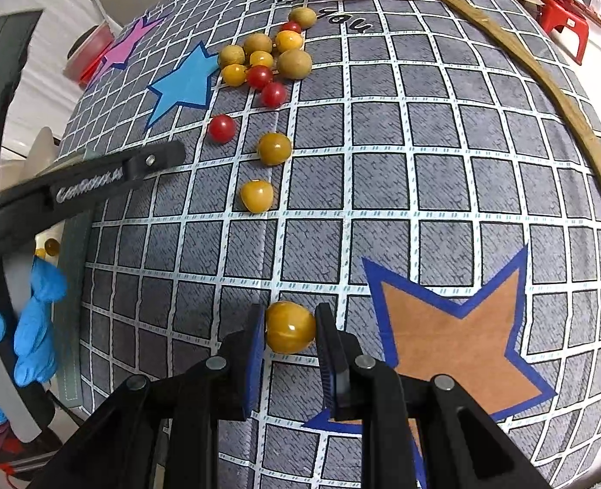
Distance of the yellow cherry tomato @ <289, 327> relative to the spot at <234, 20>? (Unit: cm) 34.3 cm
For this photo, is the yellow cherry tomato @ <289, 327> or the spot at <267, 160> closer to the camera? The yellow cherry tomato @ <289, 327>
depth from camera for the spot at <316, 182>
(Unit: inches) 6.4 in
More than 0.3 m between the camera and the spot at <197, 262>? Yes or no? No
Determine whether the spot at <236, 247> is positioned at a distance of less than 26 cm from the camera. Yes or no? Yes
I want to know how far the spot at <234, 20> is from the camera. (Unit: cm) 23.3 cm
